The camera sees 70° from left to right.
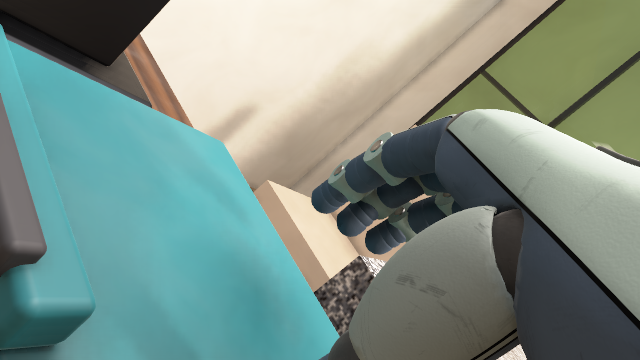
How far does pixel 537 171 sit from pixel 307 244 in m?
1.58

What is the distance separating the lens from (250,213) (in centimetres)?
22.0

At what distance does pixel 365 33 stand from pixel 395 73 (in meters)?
0.52

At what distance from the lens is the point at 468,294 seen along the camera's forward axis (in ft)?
0.25

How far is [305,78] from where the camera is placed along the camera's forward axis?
251.2cm

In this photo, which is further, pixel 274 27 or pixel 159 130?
pixel 274 27

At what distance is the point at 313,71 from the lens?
8.213 ft

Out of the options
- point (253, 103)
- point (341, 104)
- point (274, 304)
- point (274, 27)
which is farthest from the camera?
point (341, 104)

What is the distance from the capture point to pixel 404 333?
80 millimetres

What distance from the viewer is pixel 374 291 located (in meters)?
0.09

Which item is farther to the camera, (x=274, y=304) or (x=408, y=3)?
(x=408, y=3)

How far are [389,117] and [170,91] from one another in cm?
273.0

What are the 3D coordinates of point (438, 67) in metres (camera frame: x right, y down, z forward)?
(0.783, -0.743, 3.033)

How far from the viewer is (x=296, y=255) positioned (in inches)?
65.08

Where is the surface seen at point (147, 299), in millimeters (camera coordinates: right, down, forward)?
(-46, 32, 124)

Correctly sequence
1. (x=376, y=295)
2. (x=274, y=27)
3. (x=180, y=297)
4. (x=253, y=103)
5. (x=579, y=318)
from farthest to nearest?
(x=253, y=103) > (x=274, y=27) > (x=180, y=297) > (x=376, y=295) > (x=579, y=318)

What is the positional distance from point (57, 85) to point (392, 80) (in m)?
2.94

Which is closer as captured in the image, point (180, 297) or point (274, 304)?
point (180, 297)

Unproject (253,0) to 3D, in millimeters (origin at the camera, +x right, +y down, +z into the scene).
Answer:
(-283, -763, 1952)

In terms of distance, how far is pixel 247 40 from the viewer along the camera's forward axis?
2.10 m

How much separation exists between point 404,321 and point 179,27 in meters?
1.98

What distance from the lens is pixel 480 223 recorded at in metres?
0.08

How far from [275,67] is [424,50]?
1100 mm
